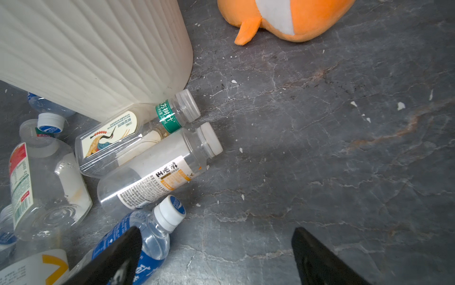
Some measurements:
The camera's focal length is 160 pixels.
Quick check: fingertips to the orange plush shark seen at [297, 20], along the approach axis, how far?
Approx. 17cm.
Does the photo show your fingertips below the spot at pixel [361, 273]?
No.
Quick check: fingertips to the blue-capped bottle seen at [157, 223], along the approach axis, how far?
Approx. 5cm.
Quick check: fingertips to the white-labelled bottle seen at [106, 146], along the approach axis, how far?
Approx. 11cm.
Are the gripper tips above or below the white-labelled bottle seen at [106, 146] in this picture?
Below.
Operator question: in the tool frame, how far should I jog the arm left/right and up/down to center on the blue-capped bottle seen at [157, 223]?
6cm to the left, 6cm down.
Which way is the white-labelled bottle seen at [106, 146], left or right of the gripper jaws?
Left.
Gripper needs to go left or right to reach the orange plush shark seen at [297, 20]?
Right.
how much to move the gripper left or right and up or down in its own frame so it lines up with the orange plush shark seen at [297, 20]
10cm to the right, 12cm up.
